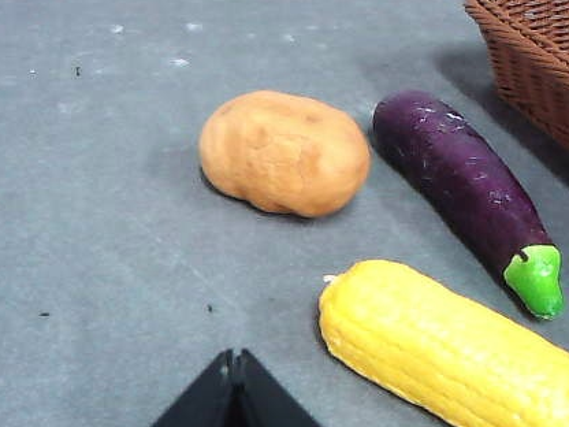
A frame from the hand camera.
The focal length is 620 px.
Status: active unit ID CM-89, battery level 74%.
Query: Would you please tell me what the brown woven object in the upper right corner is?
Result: A wicker basket
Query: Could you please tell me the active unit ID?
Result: The active unit ID is CM-89.
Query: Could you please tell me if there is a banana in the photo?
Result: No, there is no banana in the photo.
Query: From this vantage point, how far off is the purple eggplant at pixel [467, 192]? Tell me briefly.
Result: Somewhere near 32.2 cm.
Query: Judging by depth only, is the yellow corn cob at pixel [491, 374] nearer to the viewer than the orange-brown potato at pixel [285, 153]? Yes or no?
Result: yes
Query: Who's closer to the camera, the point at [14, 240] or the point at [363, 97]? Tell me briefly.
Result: The point at [14, 240] sits closer.
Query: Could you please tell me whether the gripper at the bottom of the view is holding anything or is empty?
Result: The gripper appears to be empty.
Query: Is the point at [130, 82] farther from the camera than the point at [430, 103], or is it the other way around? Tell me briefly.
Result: The farther one is the point at [130, 82].
